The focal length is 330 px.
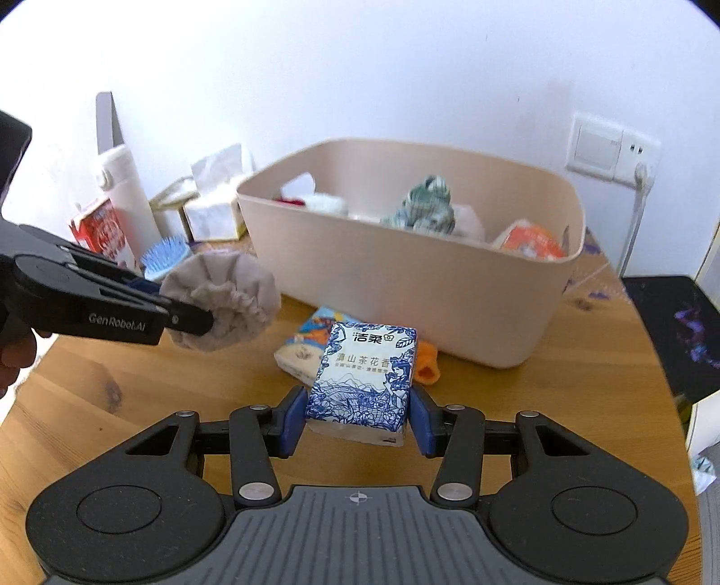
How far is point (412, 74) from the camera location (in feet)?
1.138

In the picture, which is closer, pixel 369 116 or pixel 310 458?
pixel 310 458

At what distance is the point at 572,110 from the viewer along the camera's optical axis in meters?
0.308

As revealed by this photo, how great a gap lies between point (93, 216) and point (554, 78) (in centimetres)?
59.9

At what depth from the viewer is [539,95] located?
12.40 inches

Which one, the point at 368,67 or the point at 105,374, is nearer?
the point at 105,374

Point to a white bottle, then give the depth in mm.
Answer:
(121,198), 317 mm

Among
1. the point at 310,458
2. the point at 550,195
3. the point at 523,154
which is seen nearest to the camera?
the point at 310,458

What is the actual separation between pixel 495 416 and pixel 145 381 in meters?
0.289

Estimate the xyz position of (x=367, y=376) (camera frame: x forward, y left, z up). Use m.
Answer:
(0.123, -0.007, -0.023)

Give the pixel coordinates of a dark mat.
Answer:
[679, 333]

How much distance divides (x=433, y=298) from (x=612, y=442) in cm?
18.0

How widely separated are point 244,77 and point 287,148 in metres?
0.142

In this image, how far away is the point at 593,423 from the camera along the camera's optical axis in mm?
189

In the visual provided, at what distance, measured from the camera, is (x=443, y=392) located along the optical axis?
0.230 m

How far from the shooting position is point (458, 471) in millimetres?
62

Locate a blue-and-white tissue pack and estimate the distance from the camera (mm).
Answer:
(364, 375), 124 mm

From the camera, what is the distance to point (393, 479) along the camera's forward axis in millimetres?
185

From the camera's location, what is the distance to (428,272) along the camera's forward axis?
0.668 ft

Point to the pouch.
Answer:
(223,305)

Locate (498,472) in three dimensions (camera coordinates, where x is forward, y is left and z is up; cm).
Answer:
(17.5, -9.4, -9.9)
